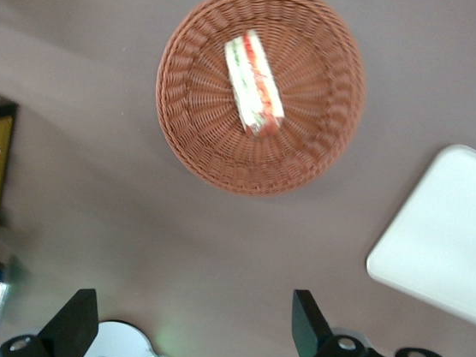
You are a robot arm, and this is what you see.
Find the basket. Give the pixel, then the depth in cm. (194, 122), 53 cm
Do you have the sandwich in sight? yes
